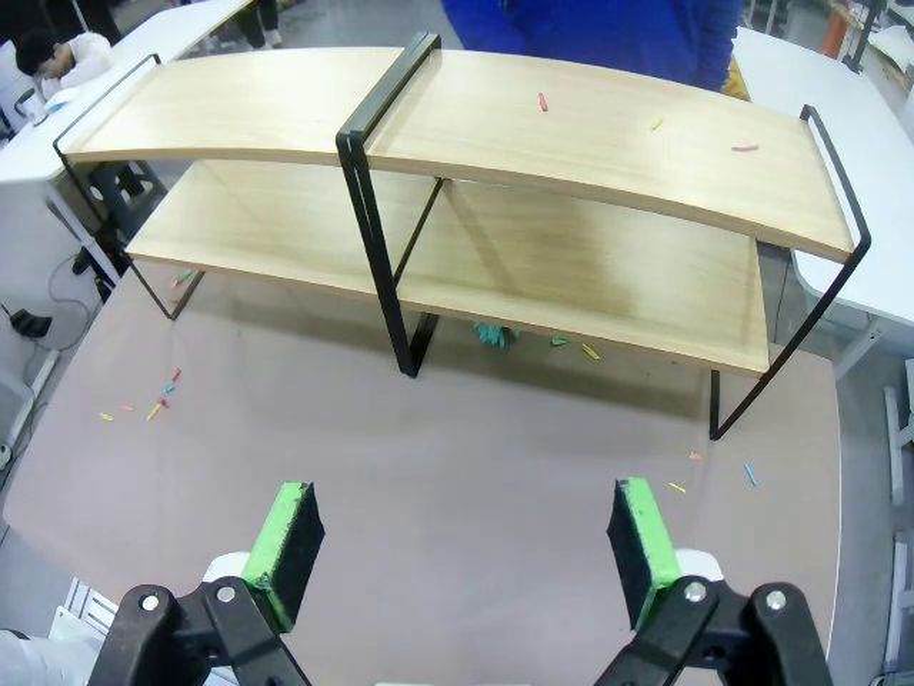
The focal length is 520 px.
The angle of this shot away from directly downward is 32 deg.
